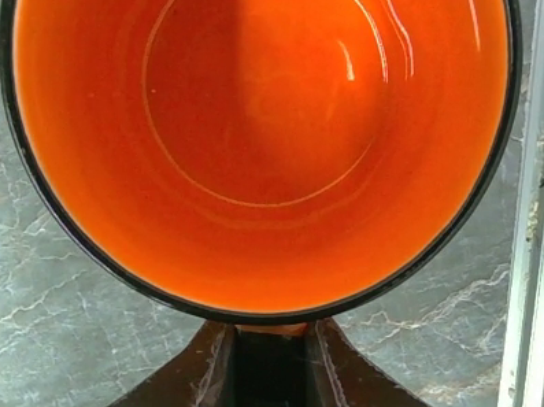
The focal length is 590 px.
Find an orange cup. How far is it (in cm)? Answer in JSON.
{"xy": [262, 62], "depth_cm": 14.5}
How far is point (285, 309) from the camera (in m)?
0.112
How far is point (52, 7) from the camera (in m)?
0.102
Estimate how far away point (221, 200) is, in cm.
14.7
